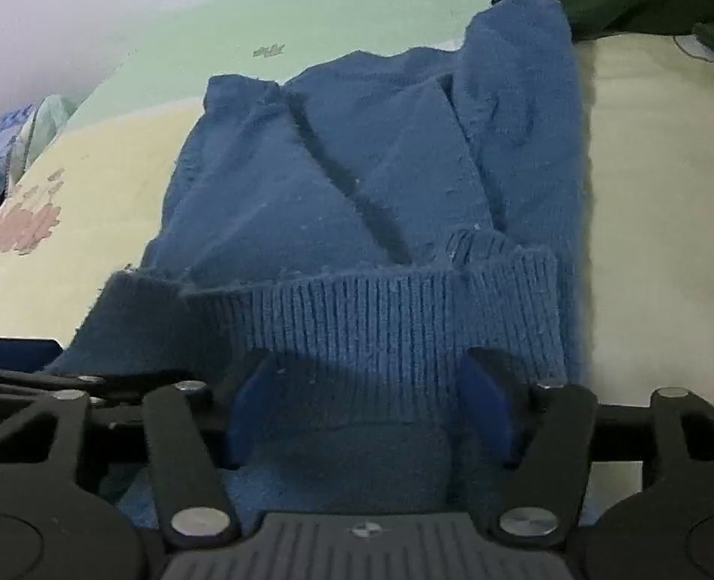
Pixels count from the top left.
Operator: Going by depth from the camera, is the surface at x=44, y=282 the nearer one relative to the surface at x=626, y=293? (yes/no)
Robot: no
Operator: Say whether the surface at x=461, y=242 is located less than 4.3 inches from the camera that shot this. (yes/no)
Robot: no
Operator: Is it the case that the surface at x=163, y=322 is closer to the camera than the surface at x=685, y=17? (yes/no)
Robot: yes
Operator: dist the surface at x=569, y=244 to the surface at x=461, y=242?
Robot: 1.7 inches
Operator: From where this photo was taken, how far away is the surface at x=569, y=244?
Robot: 7.4 inches
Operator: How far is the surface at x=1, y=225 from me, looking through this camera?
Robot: 15.4 inches
